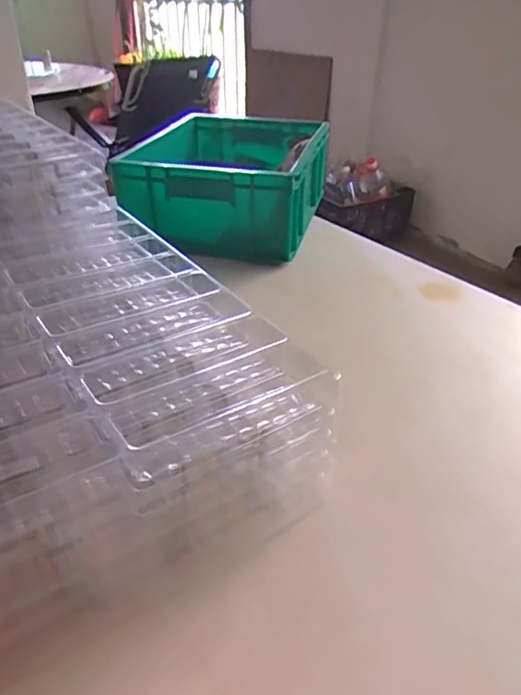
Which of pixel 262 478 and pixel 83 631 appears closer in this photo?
pixel 83 631

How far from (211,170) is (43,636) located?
0.674m

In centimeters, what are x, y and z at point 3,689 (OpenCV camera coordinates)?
(-16.6, 22.1, 34.5)

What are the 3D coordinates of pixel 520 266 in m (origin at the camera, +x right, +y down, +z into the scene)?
(1.254, -0.392, 2.575)

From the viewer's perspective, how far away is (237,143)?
4.074ft

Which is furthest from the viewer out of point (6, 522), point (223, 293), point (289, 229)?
point (289, 229)

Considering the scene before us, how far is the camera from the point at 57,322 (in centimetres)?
52.0

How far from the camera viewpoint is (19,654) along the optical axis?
348 millimetres

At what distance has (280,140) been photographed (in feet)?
3.990

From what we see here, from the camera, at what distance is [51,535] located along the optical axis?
0.323 metres

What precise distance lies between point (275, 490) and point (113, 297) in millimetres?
252

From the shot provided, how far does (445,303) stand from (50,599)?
2.149 feet

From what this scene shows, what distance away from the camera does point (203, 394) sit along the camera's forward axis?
0.431 m

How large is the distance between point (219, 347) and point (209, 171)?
44.7cm

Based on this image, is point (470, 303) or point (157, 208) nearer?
point (470, 303)

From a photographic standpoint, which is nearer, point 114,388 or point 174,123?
point 114,388

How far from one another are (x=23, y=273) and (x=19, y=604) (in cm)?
36.0

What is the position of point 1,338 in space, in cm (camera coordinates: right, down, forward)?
(-23.0, -0.8, 47.5)

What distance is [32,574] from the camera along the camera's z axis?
1.108 feet

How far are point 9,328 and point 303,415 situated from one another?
27.3 centimetres

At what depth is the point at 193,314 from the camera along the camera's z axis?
52.1 cm

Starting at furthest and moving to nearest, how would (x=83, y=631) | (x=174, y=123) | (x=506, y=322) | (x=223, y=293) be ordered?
(x=174, y=123) > (x=506, y=322) > (x=223, y=293) > (x=83, y=631)

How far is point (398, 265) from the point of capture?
0.885 m
